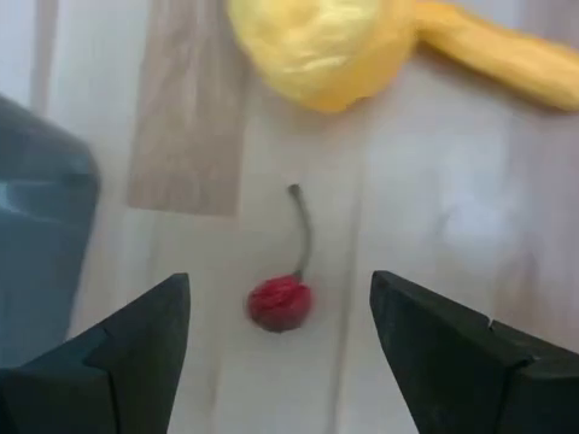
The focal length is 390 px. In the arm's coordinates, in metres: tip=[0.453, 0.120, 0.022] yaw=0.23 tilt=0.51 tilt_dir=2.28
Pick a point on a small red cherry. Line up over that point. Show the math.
Small red cherry: at (279, 299)
Where the gripper would land: (291, 280)
Gap right in the picture ~ -0.005 m
Gap up in the picture ~ -0.006 m
Picture right, in the arm's axes = (cos(yaw), sin(yaw)) = (cos(0.23), sin(0.23)) = (0.974, 0.228)
Picture up, in the arm's axes = (-sin(yaw), cos(yaw)) = (-0.228, 0.974)
Move = gap right * picture right + gap up * picture up = -0.005 * (0.974, 0.228) + (-0.006) * (-0.228, 0.974) = (-0.004, -0.007) m
Target = tip + move = (0.453, 0.120) + (-0.004, -0.007) = (0.449, 0.113) m
Distance to move = sqrt((-0.004)**2 + (-0.007)**2) = 0.008 m
Lined up before the move (within 0.02 m)? 0.008 < 0.02, so yes
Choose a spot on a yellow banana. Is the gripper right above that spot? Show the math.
Yellow banana: at (514, 60)
Where the gripper would land: (291, 280)
Gap right in the picture ~ 0.068 m
Gap up in the picture ~ 0.066 m
Picture right, in the arm's axes = (cos(yaw), sin(yaw)) = (cos(0.23), sin(0.23)) = (0.974, 0.228)
Picture up, in the arm's axes = (-sin(yaw), cos(yaw)) = (-0.228, 0.974)
Move = gap right * picture right + gap up * picture up = 0.068 * (0.974, 0.228) + 0.066 * (-0.228, 0.974) = (0.051, 0.080) m
Target = tip + move = (0.453, 0.120) + (0.051, 0.080) = (0.504, 0.200) m
Distance to move = sqrt(0.051**2 + 0.080**2) = 0.095 m
Lined up (within 0.02 m)? 0.095 >= 0.02, so no
